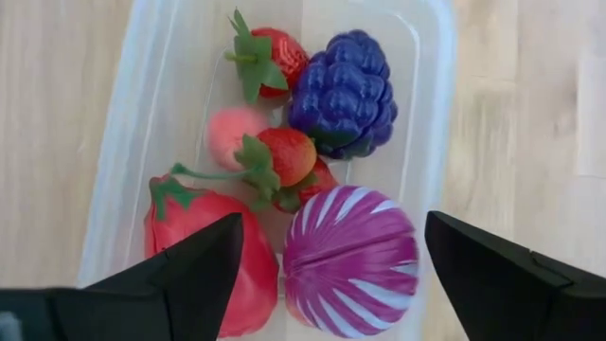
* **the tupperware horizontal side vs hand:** left
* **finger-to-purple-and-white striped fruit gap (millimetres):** 12
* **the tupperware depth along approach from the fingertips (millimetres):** 65
